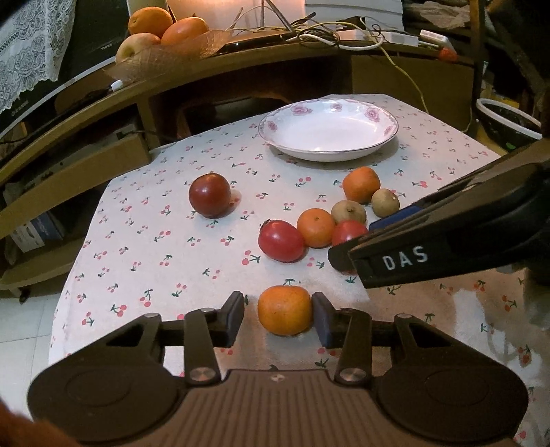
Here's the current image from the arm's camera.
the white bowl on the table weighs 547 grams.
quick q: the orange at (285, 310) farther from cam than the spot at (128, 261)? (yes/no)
no
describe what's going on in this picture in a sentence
a black gripper is reaching over a table with a floral cloth, with a small orange fruit between its fingertips and more fruit and a bowl further back.
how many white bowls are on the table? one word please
one
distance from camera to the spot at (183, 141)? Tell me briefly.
40.0 cm or so.
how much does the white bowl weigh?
547 grams
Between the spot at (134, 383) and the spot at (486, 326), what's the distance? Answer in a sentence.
It's about 20.0 cm.
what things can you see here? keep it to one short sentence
a white bowl, several round fruits, a patterned tablecloth, a wooden bench and a black gripper.
